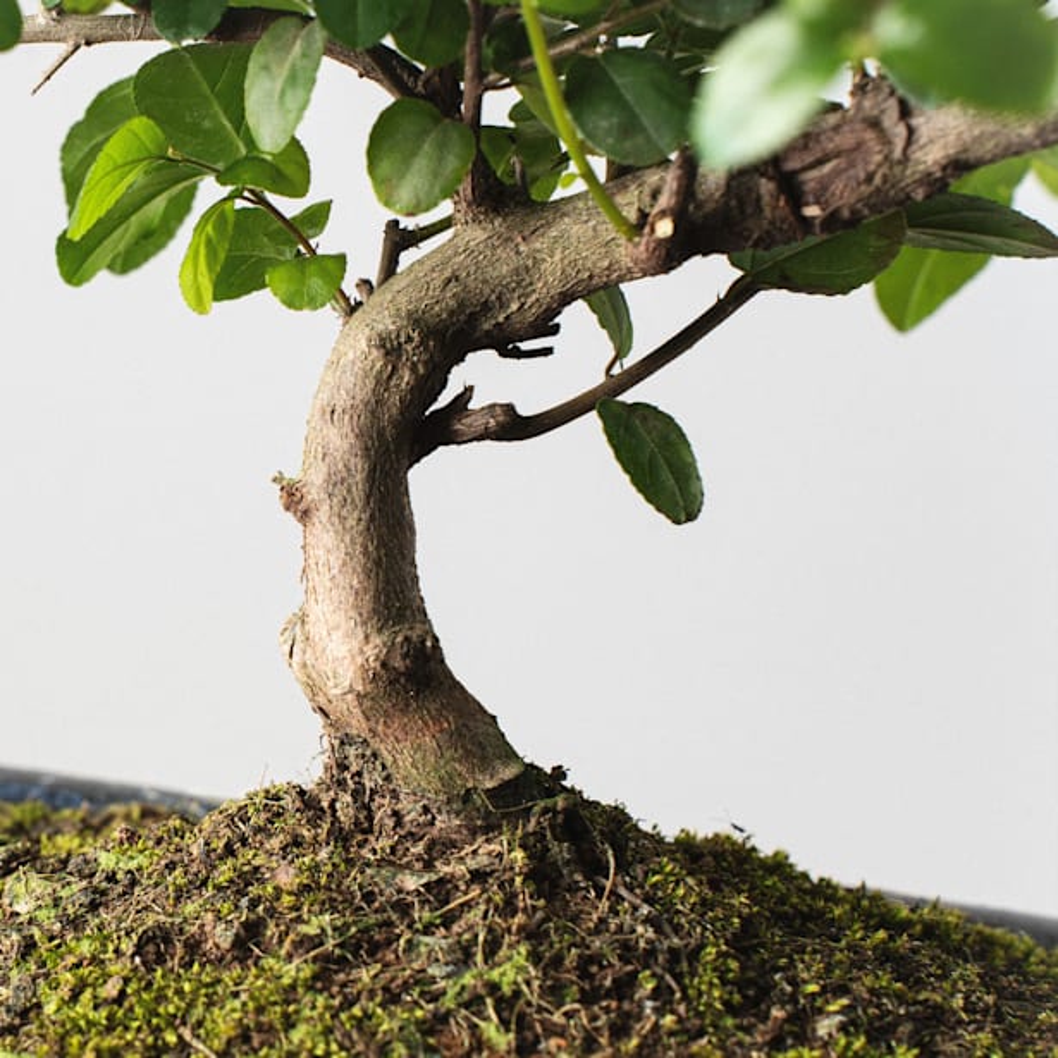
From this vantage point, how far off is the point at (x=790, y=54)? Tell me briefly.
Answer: The depth of the point at (x=790, y=54) is 23.0 centimetres.
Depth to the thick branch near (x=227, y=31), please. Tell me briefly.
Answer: The thick branch near (x=227, y=31) sits 34.6 centimetres from the camera.
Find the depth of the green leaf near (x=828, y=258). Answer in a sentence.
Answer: In this image, the depth of the green leaf near (x=828, y=258) is roughly 34.3 centimetres.
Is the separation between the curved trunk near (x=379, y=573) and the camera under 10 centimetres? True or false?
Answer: false
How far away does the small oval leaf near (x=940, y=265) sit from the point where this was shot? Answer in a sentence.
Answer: Seen from the camera, the small oval leaf near (x=940, y=265) lies at a depth of 38.5 centimetres.
